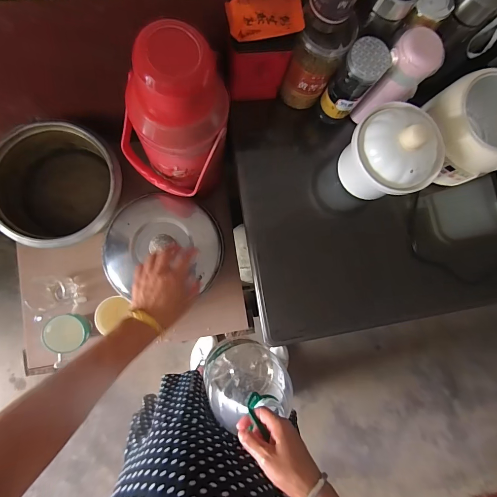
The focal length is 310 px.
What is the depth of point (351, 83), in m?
0.473
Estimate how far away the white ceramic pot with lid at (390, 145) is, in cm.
50.2
